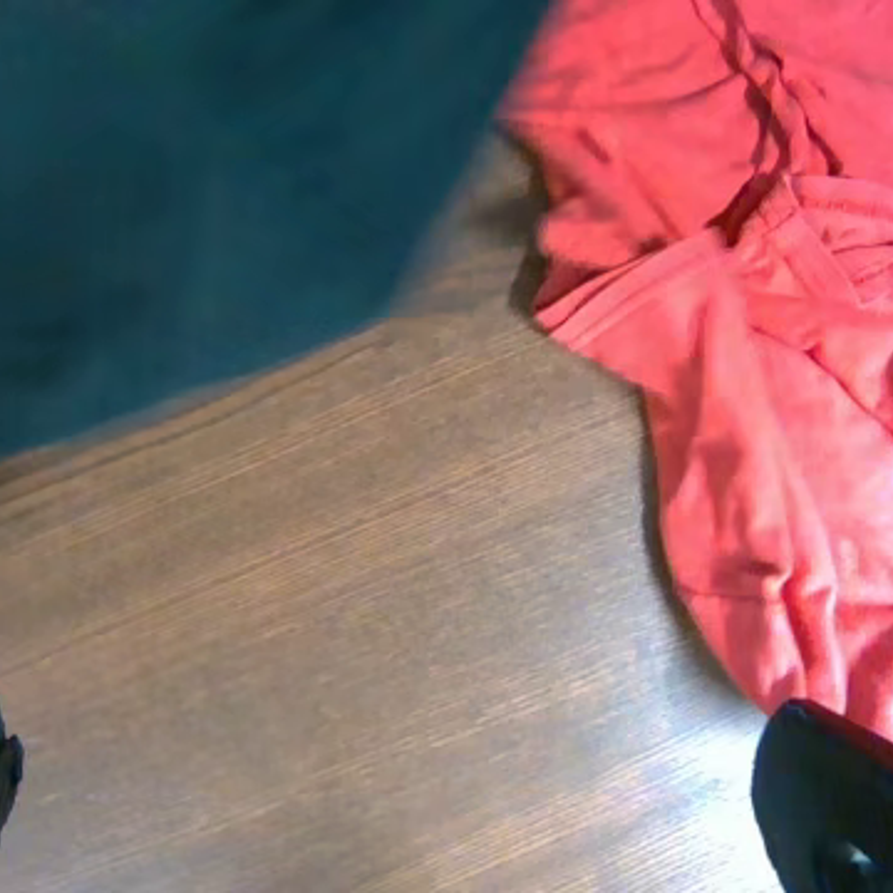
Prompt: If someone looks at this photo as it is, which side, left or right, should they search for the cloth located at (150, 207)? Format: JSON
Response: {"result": "left"}

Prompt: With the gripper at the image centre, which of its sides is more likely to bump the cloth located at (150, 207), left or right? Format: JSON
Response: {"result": "left"}

